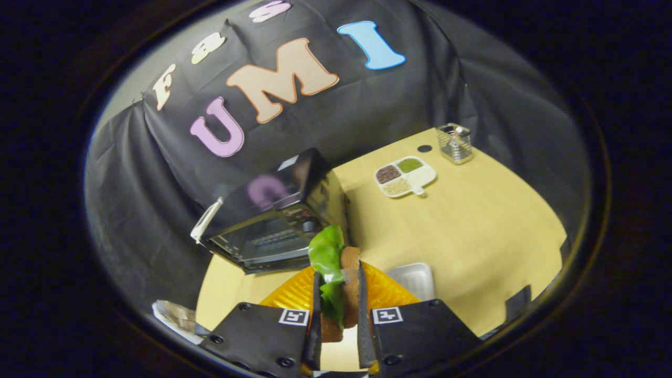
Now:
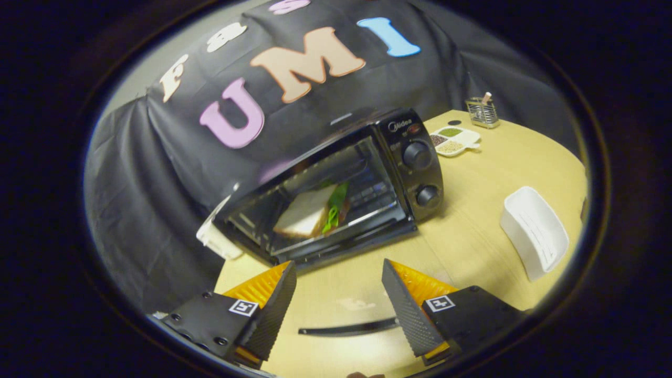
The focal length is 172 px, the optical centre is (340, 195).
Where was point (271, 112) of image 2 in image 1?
[249, 129]
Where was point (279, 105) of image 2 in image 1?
[254, 124]
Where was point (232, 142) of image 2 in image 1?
[219, 152]
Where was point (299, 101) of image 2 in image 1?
[272, 121]
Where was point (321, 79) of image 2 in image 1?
[292, 99]
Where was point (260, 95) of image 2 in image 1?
[238, 113]
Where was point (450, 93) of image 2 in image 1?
[433, 111]
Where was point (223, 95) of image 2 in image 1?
[207, 111]
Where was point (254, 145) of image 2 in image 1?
[238, 156]
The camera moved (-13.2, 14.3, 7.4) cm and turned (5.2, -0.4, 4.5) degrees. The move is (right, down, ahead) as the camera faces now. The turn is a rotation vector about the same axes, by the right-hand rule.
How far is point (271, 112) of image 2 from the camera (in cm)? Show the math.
Same point in image 1: (249, 129)
Lens distortion: too large to triangulate
Depth ≈ 56.8 cm
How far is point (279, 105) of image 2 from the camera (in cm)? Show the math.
Same point in image 1: (254, 124)
Lens distortion: too large to triangulate
Depth ≈ 55.2 cm
